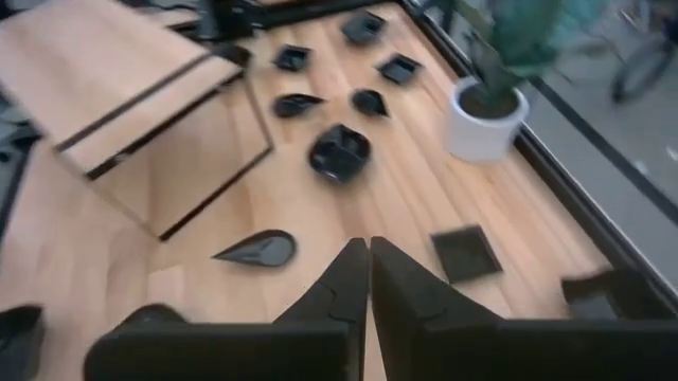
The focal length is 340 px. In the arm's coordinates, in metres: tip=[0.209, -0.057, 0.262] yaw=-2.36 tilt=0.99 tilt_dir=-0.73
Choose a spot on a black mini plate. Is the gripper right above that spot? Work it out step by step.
Black mini plate: at (462, 247)
Where the gripper would land: (372, 379)
Error right in the image ≈ 0.110 m
Error up in the image ≈ 0.133 m
Image right, in the arm's axes = (cos(yaw), sin(yaw)) = (cos(-2.36), sin(-2.36)) = (-0.710, -0.704)
Image up, in the arm's axes = (-sin(yaw), cos(yaw)) = (0.704, -0.710)
Move = error right × image right + error up × image up = 0.110 × (-0.710, -0.704) + 0.133 × (0.704, -0.710) = (0.016, -0.172) m
Target = tip + move = (0.209, -0.057) + (0.016, -0.172) = (0.225, -0.229) m
Length of the move = √(0.016² + (-0.172)²) = 0.173 m
Lined up (within 0.02 m)? 0.173 ≥ 0.02, so no
